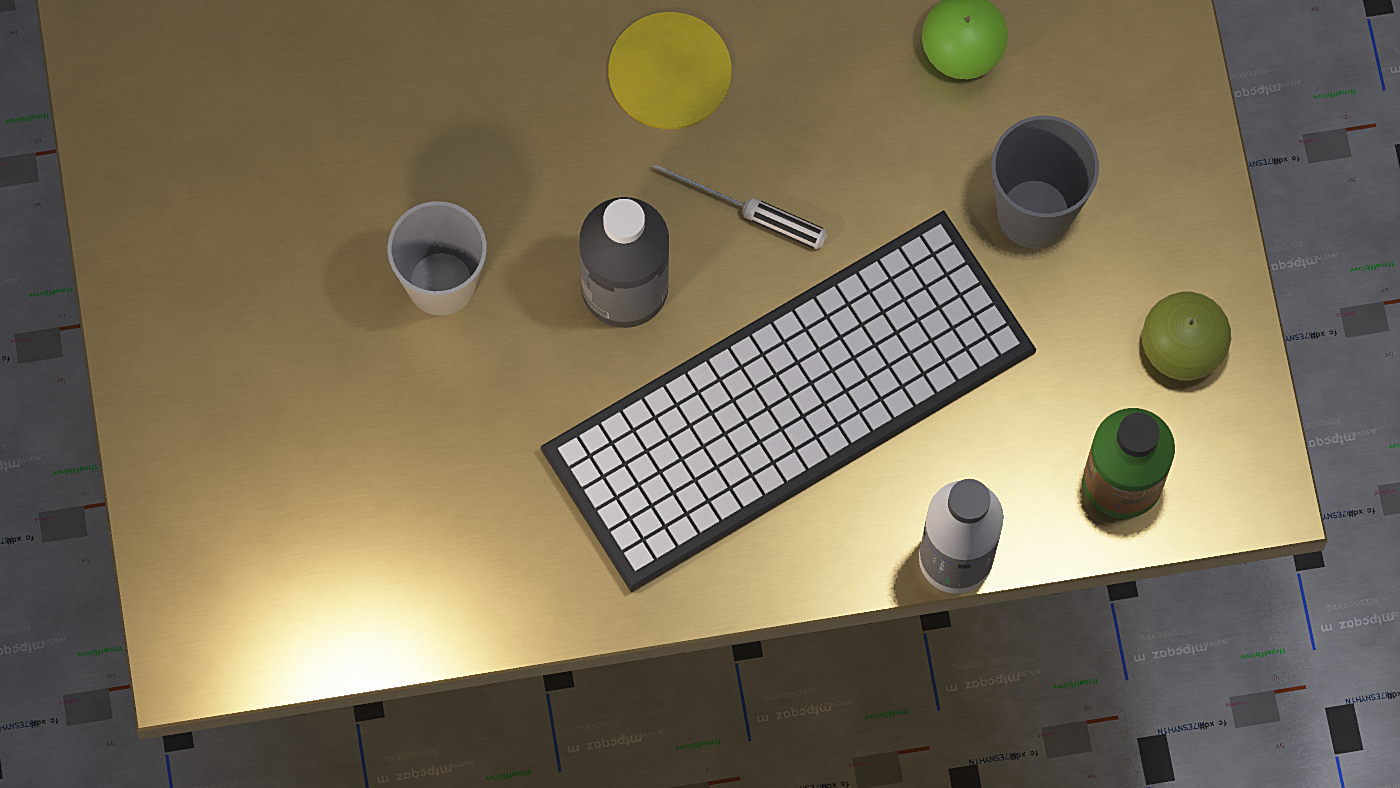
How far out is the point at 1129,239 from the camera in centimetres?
384.3

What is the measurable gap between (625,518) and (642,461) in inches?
1.81

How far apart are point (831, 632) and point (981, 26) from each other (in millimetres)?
810

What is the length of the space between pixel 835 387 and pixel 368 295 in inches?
14.22

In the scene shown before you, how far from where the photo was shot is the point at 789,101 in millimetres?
3872

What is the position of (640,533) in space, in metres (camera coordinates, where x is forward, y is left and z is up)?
(3.756, 0.044, -0.104)

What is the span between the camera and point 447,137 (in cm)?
386.1

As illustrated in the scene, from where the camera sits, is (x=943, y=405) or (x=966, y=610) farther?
(x=966, y=610)

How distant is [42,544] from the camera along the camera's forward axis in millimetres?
4482

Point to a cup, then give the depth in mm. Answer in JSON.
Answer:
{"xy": [1042, 178], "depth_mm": 3846}

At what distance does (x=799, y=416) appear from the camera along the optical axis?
3.782m

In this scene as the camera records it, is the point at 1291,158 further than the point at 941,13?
Yes

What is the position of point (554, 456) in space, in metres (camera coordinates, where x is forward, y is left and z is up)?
(3.773, 0.109, -0.047)

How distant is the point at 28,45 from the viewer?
4620 mm

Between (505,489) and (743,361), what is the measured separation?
7.99 inches

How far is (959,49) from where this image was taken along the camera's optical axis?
3.828m

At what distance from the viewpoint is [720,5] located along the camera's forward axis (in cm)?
389.5

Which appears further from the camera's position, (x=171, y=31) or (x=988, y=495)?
(x=171, y=31)
